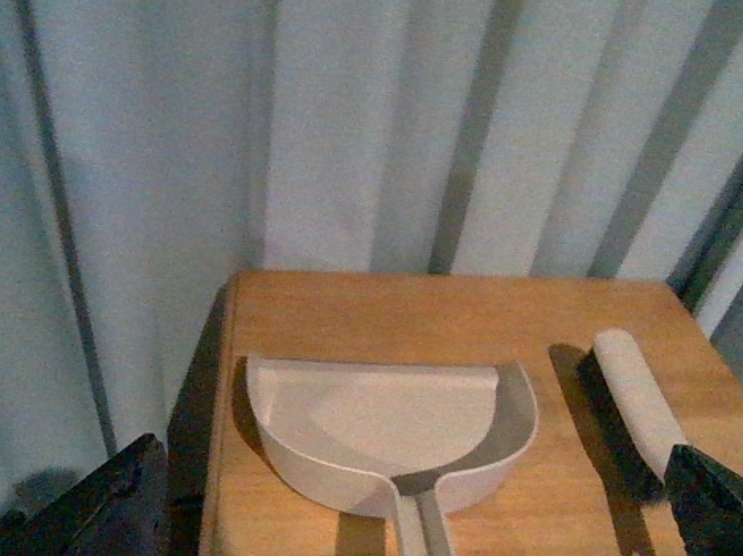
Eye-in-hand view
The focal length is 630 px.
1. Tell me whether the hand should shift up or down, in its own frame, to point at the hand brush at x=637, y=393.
The gripper should go down.
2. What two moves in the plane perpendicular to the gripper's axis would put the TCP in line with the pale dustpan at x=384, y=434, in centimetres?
Go 1.2cm right and 25.8cm down.
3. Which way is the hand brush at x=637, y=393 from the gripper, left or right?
Right, that's it.
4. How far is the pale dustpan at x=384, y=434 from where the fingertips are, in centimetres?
It's 41.3cm.
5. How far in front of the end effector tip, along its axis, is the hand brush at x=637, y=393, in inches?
12.4in from the fingertips.
